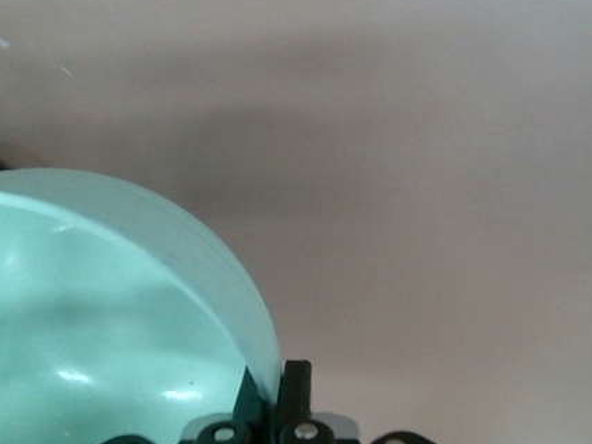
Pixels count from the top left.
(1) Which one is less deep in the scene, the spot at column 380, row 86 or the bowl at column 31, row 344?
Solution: The bowl at column 31, row 344 is closer to the camera.
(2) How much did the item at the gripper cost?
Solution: The photo can't tell us its price.
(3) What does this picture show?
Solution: A black gripper holds the rim of a shiny, light teal bowl in front of a plain, pinkish-beige surface.
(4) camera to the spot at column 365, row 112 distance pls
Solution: It's 39.8 cm away.
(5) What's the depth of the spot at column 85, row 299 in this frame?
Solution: Maybe 20.8 cm.
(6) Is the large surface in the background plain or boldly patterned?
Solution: Plain, with soft shadows
